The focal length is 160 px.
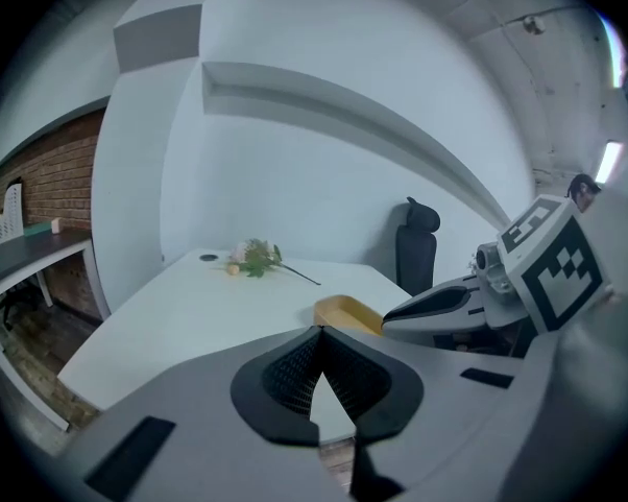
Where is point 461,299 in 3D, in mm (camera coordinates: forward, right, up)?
(117, 145, -49)

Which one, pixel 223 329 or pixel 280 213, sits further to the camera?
pixel 280 213

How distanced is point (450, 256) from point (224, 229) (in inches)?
62.28

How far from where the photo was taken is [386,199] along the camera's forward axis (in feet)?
2.53

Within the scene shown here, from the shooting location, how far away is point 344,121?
1.978ft

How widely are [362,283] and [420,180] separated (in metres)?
0.75

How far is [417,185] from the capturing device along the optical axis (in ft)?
2.60

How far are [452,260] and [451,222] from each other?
0.35 meters

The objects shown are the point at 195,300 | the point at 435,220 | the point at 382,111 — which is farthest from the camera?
the point at 435,220

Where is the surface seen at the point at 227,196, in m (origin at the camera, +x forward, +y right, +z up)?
(0.595, -0.360, 0.224)

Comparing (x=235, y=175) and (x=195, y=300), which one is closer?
(x=195, y=300)

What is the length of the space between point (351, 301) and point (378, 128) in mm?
829

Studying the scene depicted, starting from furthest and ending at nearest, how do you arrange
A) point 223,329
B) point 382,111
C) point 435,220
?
point 435,220 > point 382,111 > point 223,329

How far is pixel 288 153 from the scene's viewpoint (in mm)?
601

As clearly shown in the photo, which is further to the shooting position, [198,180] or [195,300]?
[198,180]

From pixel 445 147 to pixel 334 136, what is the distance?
0.62m

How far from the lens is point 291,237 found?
712 mm

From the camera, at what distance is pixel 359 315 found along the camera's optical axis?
340 mm

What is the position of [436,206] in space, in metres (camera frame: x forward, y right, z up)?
(0.876, 0.825, 0.302)

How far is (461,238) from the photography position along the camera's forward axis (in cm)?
104.8

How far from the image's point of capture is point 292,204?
0.67m

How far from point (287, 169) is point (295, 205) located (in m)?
0.16

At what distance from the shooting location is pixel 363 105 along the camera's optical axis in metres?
0.52
